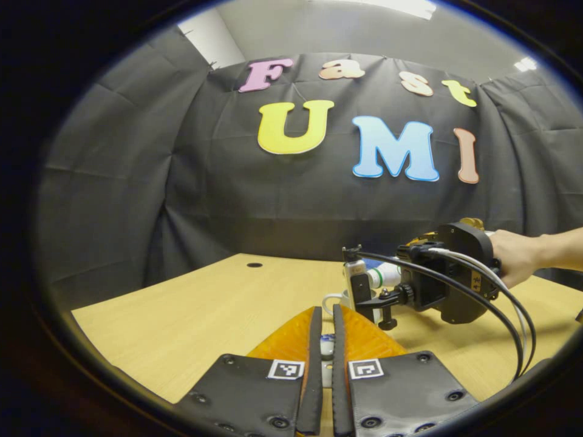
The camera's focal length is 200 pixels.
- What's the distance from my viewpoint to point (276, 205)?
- About 78.0 centimeters.
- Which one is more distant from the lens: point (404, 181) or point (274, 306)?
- Point (404, 181).
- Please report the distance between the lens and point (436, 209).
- About 63.4 centimeters.
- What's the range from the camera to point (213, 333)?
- About 26.4 centimeters.
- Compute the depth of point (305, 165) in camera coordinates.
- About 75.6 centimeters.
